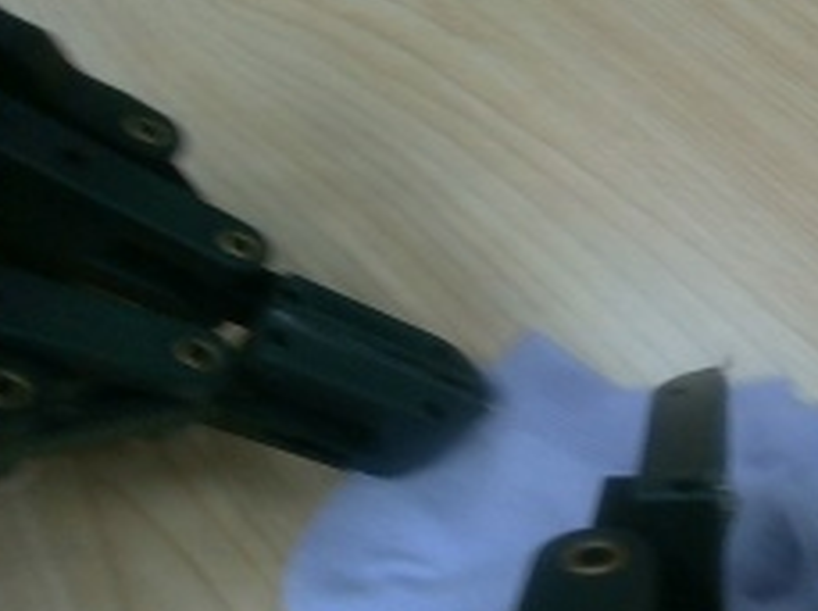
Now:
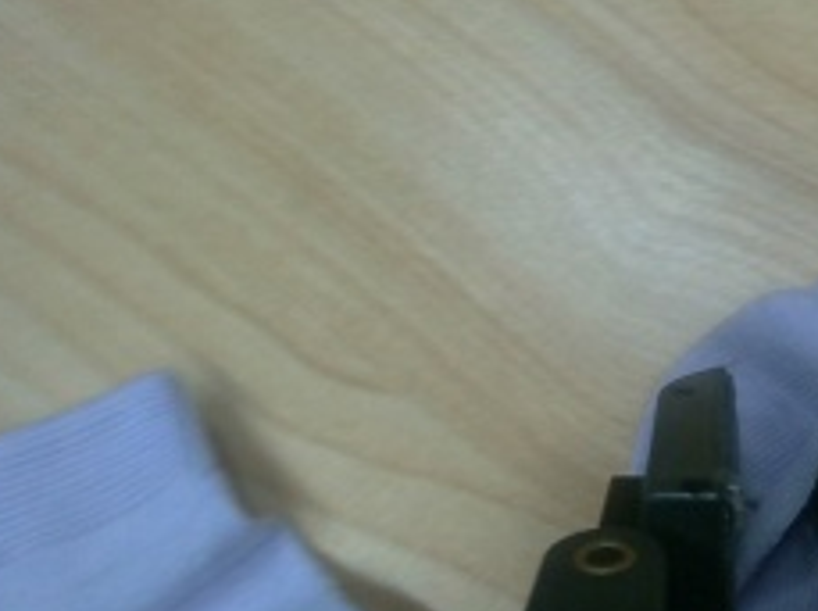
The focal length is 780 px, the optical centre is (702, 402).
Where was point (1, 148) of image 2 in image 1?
[634, 202]
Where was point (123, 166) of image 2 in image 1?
[714, 227]
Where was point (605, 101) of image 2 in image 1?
out of view
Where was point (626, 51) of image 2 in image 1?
out of view
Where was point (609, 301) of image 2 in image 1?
out of view
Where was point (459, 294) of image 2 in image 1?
out of view
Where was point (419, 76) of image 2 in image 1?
out of view
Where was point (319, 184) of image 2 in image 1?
out of view
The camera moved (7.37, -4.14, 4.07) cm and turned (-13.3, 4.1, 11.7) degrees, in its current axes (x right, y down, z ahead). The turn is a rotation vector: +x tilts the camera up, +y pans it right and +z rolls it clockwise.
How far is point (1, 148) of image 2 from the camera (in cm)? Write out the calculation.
Match in image 1: (634, 202)
Lens distortion: small
With the camera's turn undone = (634, 202) rotated by (13.3, -4.1, -11.7) degrees = (505, 17)
Disparity in x = 505 - 1 = 504 px
Pixels from centre = 505 - 702 = -197 px
Depth = (focal length × move right - pixels from centre × move ahead) / disparity = (780 × 7.37 - (-197) × 4.07) / 504 = (5748.6 - (-801.79)) / 504 = 6550.39 / 504 = 13.0 cm
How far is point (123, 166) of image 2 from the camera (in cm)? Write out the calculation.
Match in image 1: (714, 227)
Lens distortion: small
With the camera's turn undone = (714, 227) rotated by (13.3, -4.1, -11.7) degrees = (598, 30)
Disparity in x = 598 - 123 = 475 px
Pixels from centre = 598 - 702 = -104 px
Depth = (focal length × move right - pixels from centre × move ahead) / disparity = (780 × 7.37 - (-104) × 4.07) / 475 = (5748.6 - (-423.28)) / 475 = 6171.88 / 475 = 13.0 cm
